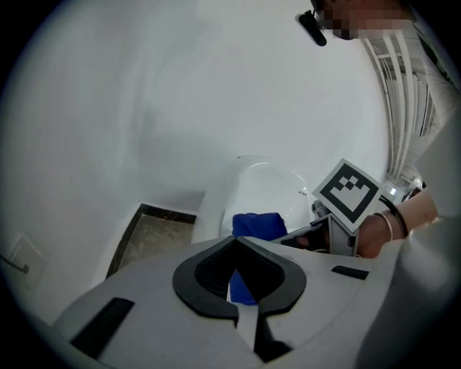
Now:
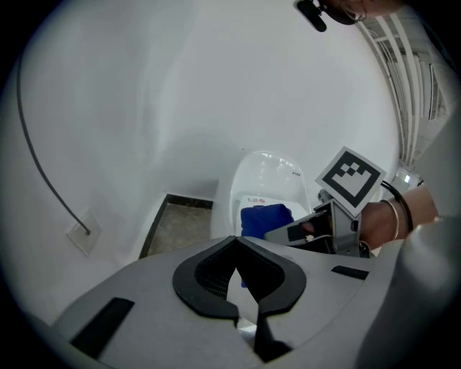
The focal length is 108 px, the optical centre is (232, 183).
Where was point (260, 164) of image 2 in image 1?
[263, 182]
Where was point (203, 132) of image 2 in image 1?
[189, 131]
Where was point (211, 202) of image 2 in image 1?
[194, 217]
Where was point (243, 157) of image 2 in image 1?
[240, 170]
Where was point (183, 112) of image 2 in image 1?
[166, 104]
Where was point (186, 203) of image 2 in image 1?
[164, 216]
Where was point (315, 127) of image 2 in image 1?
[319, 138]
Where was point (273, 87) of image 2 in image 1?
[279, 87]
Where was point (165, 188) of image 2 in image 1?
[139, 197]
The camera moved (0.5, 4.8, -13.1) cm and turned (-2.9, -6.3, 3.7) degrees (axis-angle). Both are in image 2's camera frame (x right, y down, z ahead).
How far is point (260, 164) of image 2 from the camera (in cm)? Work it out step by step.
Same point in image 1: (263, 182)
Lens distortion: small
Without the rotation = (263, 182) rotated by (2.9, 6.3, -3.7) degrees = (276, 174)
Disparity in x = 276 - 260 = 16 px
Pixels from centre = 276 - 232 = 44 px
Depth = (focal length * move right - pixels from centre * move ahead) / disparity = (108 * 0.5 - 44 * (-13.1)) / 16 = (54 - (-576.4)) / 16 = 630.4 / 16 = 39.4 cm
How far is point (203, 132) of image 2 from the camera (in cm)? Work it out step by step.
Same point in image 1: (189, 131)
Lens distortion: too large to triangulate
Depth by eye: about 58.6 cm
